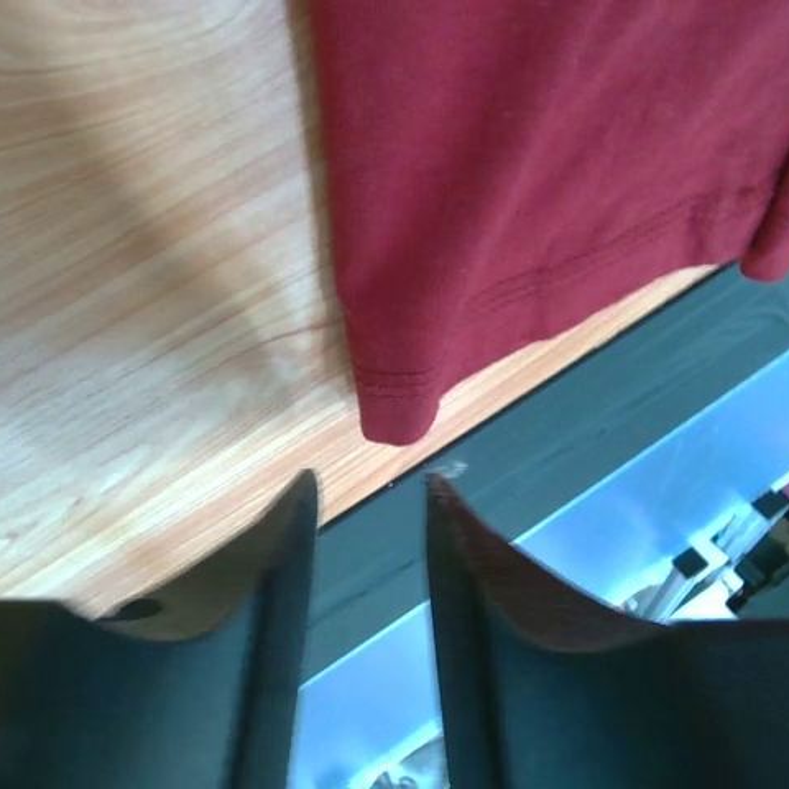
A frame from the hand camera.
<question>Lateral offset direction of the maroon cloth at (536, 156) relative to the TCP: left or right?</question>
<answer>right</answer>
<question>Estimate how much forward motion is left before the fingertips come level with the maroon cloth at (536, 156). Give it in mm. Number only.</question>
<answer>41</answer>
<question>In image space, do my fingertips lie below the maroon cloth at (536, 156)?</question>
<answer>yes</answer>
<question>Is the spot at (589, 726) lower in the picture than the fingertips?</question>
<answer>yes</answer>
